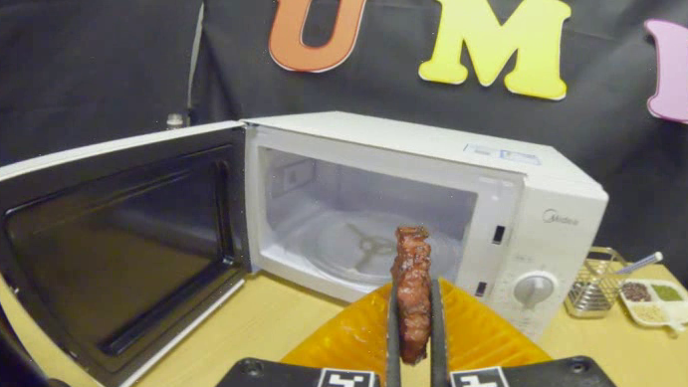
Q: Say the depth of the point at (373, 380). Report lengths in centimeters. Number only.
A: 6.8
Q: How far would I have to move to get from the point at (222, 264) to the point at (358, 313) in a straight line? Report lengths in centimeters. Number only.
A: 32.3
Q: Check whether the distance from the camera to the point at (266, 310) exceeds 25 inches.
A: no
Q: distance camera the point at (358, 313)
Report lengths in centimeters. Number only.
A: 11.4
